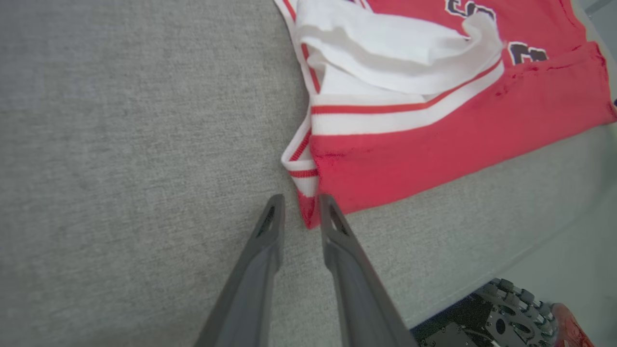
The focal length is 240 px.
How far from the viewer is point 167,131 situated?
100 mm

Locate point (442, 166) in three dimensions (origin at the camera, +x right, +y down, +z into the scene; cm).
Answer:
(8.2, -1.1, 14.2)

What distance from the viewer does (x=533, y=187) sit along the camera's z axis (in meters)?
0.188

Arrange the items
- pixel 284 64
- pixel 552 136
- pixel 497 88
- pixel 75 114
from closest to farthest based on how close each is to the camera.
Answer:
pixel 75 114 → pixel 284 64 → pixel 497 88 → pixel 552 136

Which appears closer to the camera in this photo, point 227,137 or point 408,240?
point 227,137

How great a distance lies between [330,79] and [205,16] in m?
0.072

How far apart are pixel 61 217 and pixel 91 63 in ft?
0.209

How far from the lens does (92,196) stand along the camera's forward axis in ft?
0.285

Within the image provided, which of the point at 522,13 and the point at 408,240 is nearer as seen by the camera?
the point at 408,240

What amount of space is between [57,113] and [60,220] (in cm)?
4.2

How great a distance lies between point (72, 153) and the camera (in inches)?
3.40

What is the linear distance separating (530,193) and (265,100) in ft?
0.717

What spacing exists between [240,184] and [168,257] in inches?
1.62

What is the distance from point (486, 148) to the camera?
0.519 feet

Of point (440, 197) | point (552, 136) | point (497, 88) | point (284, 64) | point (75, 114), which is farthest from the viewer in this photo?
point (552, 136)

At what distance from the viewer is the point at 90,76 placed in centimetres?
9.3

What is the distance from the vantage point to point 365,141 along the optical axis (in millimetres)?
110

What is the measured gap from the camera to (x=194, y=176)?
10.1cm

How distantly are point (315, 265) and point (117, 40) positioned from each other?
136 millimetres

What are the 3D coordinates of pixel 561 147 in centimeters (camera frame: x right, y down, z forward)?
(24.9, -3.6, 21.8)

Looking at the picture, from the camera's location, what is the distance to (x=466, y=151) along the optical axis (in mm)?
150

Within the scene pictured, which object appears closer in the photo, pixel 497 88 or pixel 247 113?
pixel 247 113

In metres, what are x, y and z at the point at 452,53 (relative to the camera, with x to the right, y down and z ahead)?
(0.083, -0.075, 0.132)
